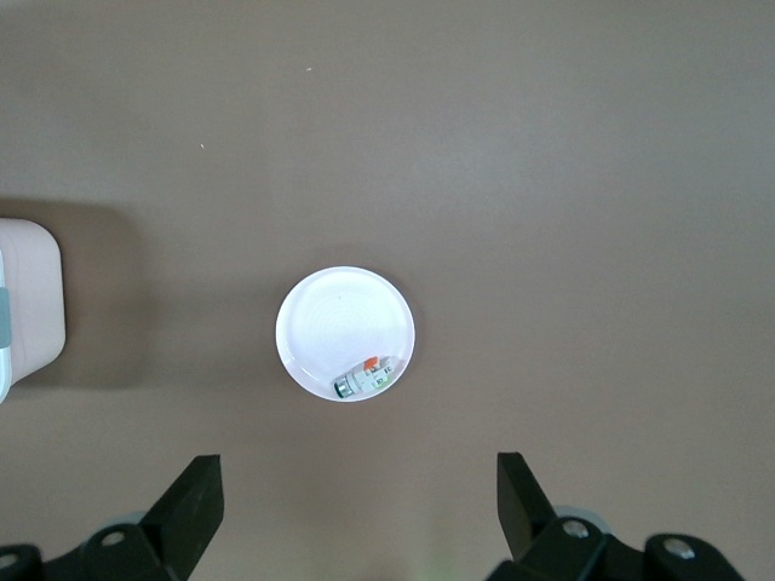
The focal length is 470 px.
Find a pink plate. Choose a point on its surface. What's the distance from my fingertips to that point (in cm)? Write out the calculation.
Where the fingertips would meet: at (359, 463), depth ≈ 16.4 cm
Pink plate: at (333, 317), depth ≈ 63.4 cm
Ahead = object depth - fingertip depth = 63.4 - 16.4 = 47.0 cm
Right of the fingertips ≈ -6.6 cm
Down from the fingertips ≈ -2.6 cm
Straight-line distance = √(ahead² + right² + down²) = √(47.0² + (-6.6)² + (-2.6)²) = 47.5 cm
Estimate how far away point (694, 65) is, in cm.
58.6
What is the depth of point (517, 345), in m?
0.643
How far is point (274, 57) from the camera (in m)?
0.583
